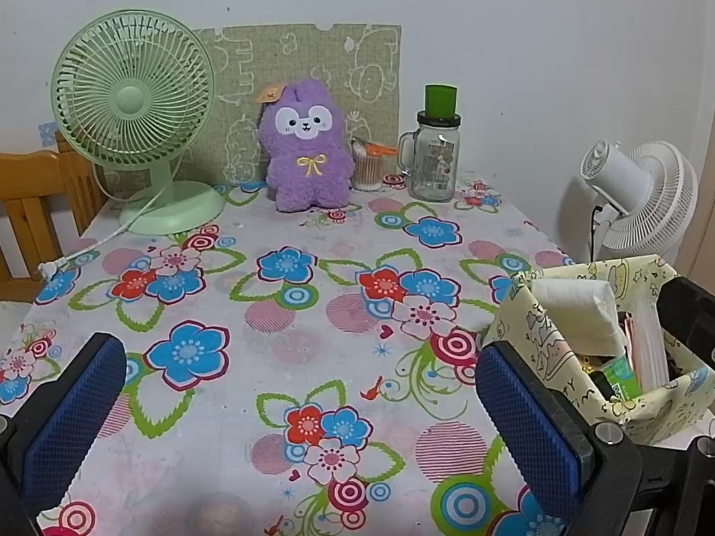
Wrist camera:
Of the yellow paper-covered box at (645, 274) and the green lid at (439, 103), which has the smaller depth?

the yellow paper-covered box

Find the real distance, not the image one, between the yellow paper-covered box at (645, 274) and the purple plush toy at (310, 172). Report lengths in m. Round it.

0.49 m

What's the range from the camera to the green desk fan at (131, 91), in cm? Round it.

47 cm

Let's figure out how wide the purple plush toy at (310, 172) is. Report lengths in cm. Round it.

12 cm

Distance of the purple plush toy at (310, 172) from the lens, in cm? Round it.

65 cm

